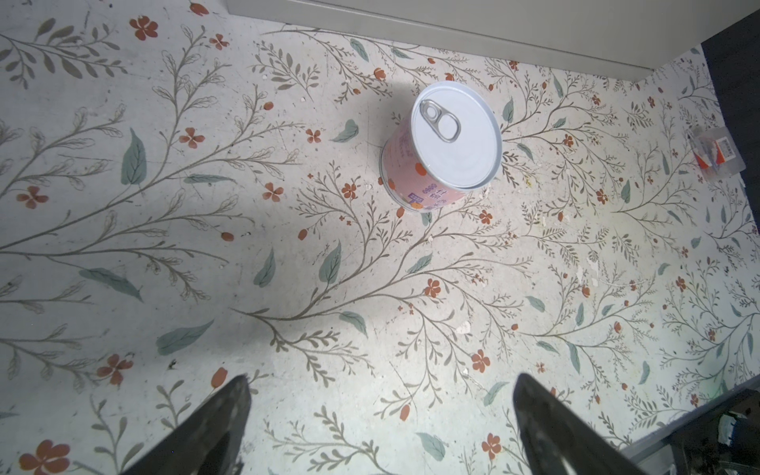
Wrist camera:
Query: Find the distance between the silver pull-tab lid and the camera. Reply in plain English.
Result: Maybe 183 millimetres.
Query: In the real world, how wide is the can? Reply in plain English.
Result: About 73 millimetres.
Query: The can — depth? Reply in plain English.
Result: That's 181 millimetres.
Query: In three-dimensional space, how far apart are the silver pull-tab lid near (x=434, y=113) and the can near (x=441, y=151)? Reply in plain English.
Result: approx 26 millimetres
